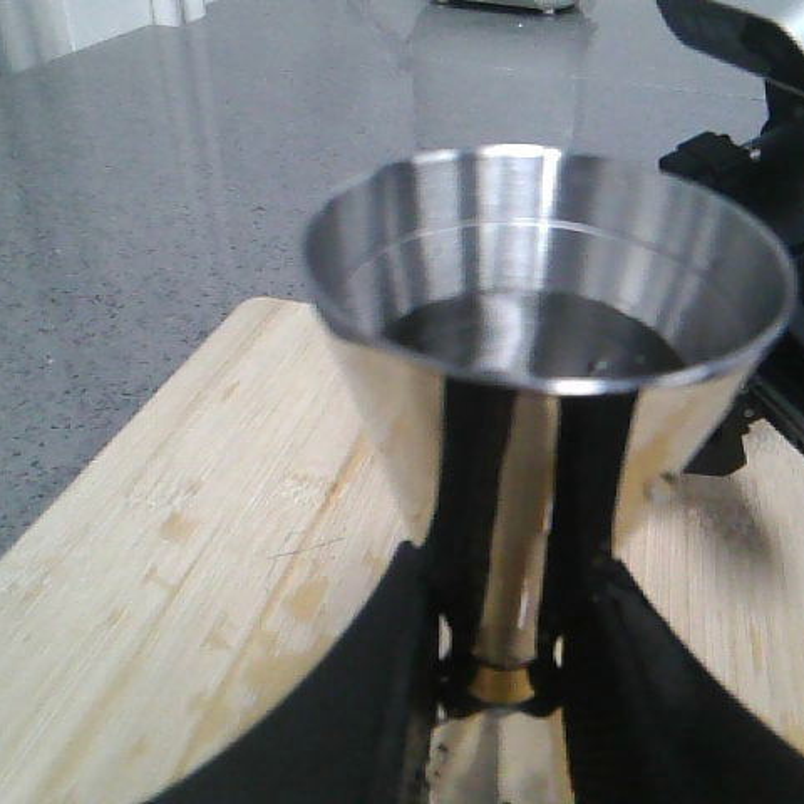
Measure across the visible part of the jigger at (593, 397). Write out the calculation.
True size ≈ 3.8 cm
Opposite edges: (384, 465), (775, 339)
Size in the image = √((775 - 384)² + (465 - 339)²) = 411 px
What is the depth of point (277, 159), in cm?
50.9
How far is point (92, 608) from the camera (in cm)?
20.4
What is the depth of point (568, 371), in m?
0.102
